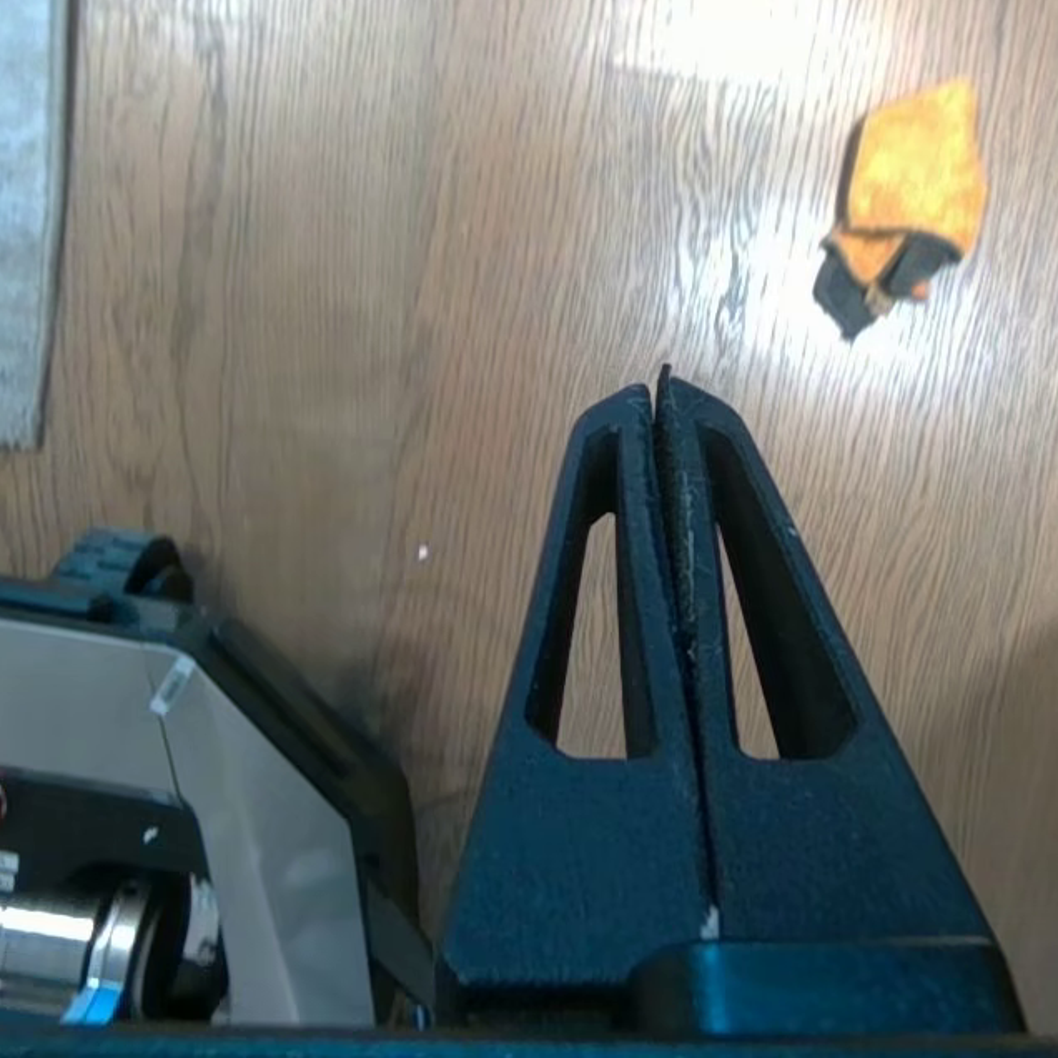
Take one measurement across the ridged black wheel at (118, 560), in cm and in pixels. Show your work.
True size ≈ 8.4 cm
Edge pixels: (68, 554), (185, 570)
Size in pixels = √((185 - 68)² + (570 - 554)²) = 118 px
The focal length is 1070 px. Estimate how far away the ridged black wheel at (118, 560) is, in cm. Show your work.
Distance = focal length × true size / size in pixels = 1070 × 8.4 / 118 = 76.2 cm
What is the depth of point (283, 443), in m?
0.834
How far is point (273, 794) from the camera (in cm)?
62.3
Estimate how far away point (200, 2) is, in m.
0.784
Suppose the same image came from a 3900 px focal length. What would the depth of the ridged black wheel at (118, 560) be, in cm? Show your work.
Distance = focal length × true size / size in pixels = 3900 × 8.4 / 118 = 277.6 cm
